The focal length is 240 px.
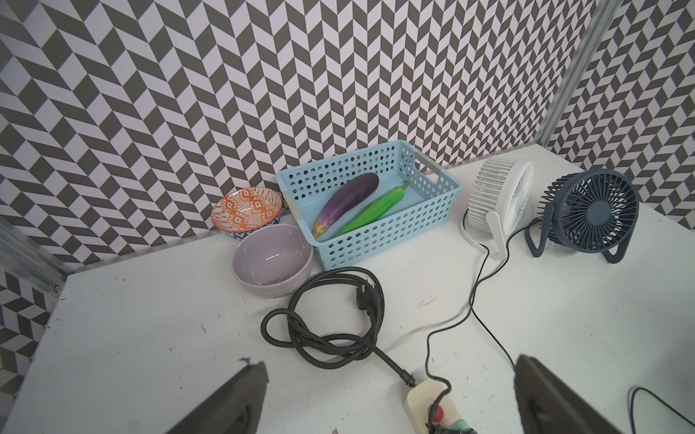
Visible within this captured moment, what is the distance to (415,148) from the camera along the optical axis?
0.544 m

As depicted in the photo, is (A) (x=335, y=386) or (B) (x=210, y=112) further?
(B) (x=210, y=112)

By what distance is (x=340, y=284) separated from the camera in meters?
0.393

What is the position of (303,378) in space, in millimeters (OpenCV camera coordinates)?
(-71, 181, 306)

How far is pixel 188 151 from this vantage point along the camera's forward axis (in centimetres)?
42.9

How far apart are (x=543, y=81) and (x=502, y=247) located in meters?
0.550

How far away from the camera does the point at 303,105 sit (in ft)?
1.516

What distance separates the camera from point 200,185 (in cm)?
46.4

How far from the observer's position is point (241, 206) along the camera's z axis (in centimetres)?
47.5

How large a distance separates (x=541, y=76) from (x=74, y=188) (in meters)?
1.037

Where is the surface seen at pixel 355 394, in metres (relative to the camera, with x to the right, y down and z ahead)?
(-0.005, 0.192, 0.294)

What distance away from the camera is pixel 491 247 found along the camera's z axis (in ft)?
1.480

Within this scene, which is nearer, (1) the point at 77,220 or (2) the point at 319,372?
(2) the point at 319,372

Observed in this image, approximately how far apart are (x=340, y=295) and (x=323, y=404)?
5.30 inches

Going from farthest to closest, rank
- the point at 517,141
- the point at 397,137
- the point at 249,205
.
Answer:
the point at 517,141 > the point at 397,137 > the point at 249,205

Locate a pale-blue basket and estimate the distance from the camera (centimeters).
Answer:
(380, 240), 41.8 centimeters

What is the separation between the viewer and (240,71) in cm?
39.3

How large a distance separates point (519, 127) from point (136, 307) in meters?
0.992
